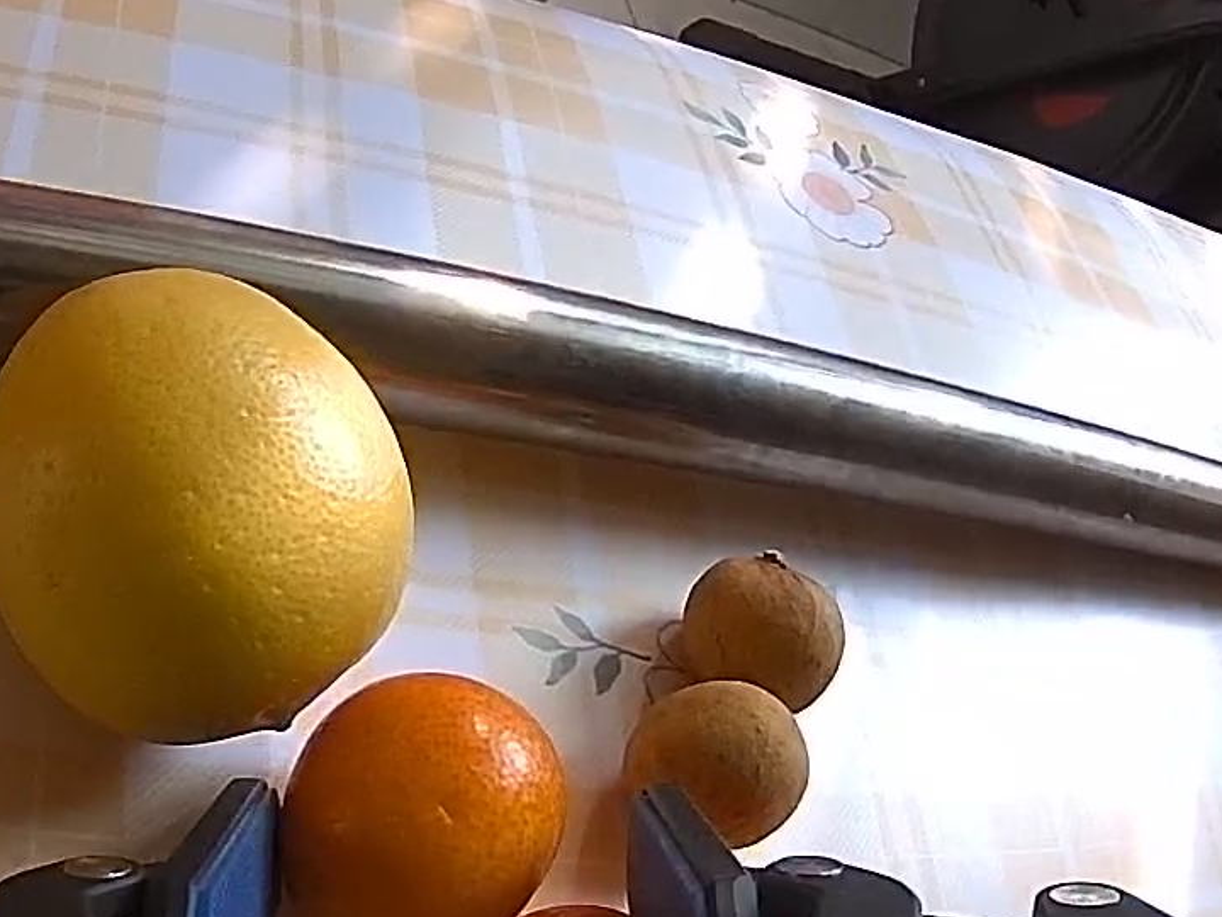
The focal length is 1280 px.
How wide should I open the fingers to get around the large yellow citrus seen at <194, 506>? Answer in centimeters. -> 5.6 cm wide.
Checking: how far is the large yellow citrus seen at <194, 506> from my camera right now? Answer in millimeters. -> Estimated at 139 mm.
